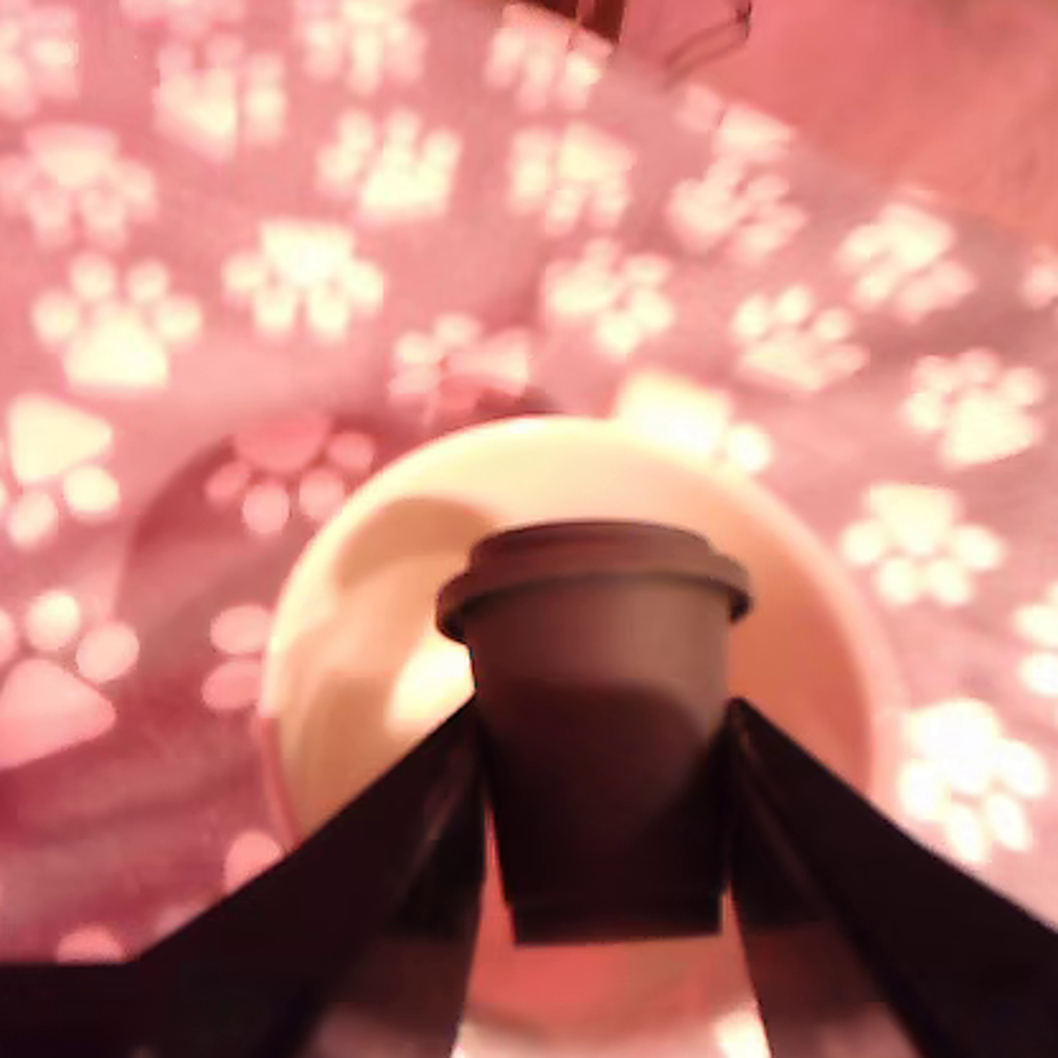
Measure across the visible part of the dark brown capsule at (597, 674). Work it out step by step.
Physical span ~ 4.0 cm
Edge pixels: (589, 522), (612, 942)
Apparent span = sqrt((612 - 589)**2 + (942 - 522)**2) = 421 px
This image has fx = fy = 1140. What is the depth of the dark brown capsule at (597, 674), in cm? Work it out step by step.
Depth = focal length * physical span / apparent span = 1140 * 4.0 / 421 = 10.8 cm
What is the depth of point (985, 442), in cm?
27.1
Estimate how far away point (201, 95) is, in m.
0.27
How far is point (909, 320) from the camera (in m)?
0.28
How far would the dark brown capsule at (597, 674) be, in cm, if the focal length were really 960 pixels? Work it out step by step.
Depth = focal length * physical span / apparent span = 960 * 4.0 / 421 = 9.1 cm
